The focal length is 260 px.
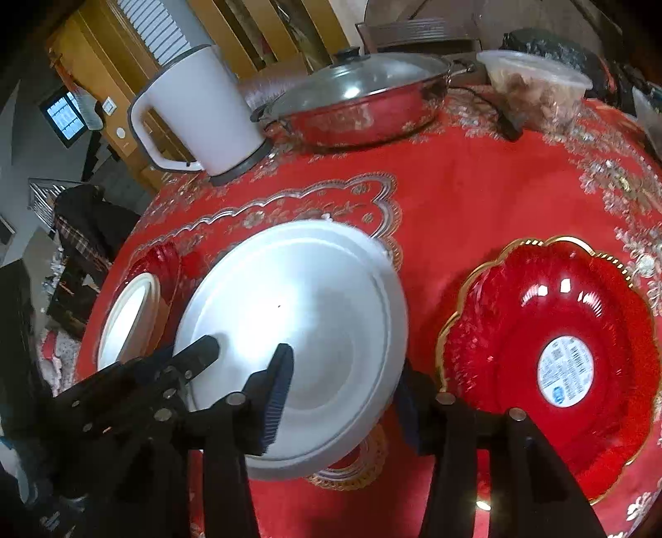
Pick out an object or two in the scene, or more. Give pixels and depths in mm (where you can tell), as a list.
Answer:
- bowl (310, 290): 166 mm
- gold-rimmed red plate (559, 331)

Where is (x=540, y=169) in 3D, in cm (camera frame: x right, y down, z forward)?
(20.4, -11.7, 17.6)

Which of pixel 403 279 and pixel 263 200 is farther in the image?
pixel 263 200

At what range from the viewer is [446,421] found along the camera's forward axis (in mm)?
66

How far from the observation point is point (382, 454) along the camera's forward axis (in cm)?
11.9

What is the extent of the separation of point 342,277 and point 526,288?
11.5cm

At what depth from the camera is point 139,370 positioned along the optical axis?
0.388 feet

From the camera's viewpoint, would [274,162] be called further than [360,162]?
Yes

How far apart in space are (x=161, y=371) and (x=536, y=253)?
228 millimetres

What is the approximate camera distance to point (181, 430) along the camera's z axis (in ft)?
0.202

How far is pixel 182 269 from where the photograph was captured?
0.715 feet

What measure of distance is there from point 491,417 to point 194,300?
7.18 inches

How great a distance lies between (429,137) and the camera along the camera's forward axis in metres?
0.254

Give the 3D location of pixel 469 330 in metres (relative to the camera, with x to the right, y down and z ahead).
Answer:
(0.069, 0.024, 0.120)

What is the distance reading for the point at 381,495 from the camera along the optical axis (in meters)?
0.105

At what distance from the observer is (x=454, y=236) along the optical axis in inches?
6.90

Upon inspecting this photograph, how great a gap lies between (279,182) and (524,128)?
0.337 metres

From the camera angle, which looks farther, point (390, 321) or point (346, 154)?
point (346, 154)
